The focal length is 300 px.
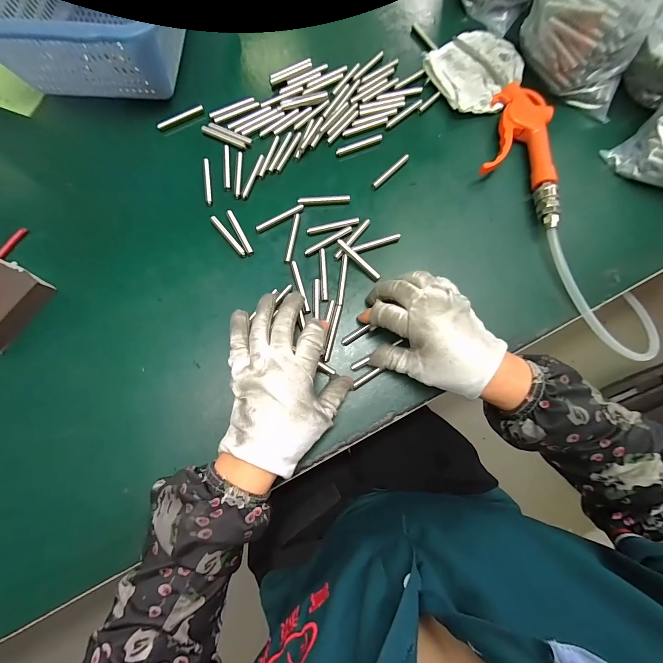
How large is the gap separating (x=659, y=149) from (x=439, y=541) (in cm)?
45.0

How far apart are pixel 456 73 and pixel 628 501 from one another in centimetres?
48.0

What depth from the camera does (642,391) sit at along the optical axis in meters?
0.99

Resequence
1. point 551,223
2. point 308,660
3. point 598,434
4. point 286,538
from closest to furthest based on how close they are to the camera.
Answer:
1. point 308,660
2. point 598,434
3. point 551,223
4. point 286,538

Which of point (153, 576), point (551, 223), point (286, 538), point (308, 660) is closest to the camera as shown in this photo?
point (308, 660)

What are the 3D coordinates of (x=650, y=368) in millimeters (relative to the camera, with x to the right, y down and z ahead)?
(1099, 129, 1051)

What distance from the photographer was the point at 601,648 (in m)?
0.15

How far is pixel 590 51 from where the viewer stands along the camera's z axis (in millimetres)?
332

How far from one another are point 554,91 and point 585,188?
0.13m

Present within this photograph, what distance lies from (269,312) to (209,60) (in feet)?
1.54

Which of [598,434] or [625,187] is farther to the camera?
[625,187]

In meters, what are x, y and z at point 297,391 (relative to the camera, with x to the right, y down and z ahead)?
(-0.028, 0.049, 0.250)

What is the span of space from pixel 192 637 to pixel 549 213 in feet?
1.56

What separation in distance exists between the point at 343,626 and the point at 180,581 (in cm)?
11.2

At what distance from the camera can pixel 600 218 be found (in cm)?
36.5

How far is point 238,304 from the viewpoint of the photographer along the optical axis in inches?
12.48

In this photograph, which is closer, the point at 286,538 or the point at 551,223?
the point at 551,223

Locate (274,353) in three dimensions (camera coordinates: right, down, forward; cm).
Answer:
(-4.9, 1.9, 26.3)

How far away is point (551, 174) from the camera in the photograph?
0.33 metres

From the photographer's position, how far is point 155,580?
0.673ft

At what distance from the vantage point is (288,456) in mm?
242

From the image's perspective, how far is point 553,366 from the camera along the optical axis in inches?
10.82
